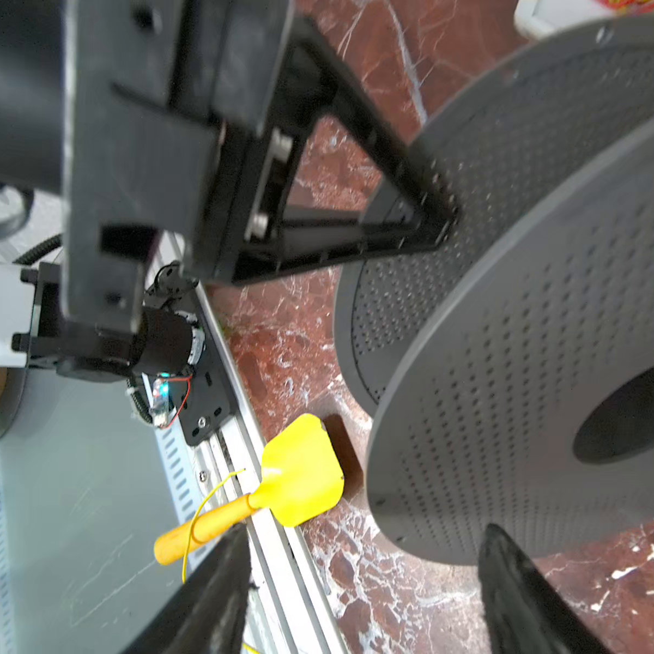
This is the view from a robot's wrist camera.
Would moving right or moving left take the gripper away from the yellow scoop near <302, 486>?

right

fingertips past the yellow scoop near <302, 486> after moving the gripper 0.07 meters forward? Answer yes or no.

no

